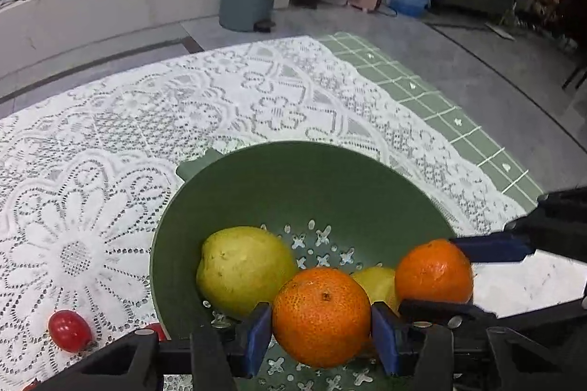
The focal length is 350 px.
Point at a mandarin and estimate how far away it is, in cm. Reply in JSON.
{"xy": [321, 310], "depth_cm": 13.9}
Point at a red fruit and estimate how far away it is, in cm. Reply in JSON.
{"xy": [69, 329], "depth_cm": 18.7}
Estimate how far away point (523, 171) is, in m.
0.462
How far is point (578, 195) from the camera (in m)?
0.153
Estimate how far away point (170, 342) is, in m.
0.096
